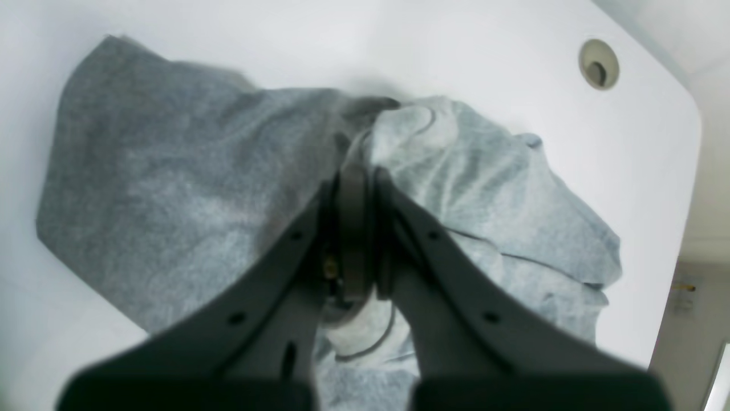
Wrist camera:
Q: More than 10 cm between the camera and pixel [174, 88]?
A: yep
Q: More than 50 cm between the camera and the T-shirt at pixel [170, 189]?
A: nope
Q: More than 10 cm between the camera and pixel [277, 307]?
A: nope
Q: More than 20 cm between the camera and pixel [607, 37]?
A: yep
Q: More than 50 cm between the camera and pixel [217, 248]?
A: nope
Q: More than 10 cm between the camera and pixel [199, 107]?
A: yep
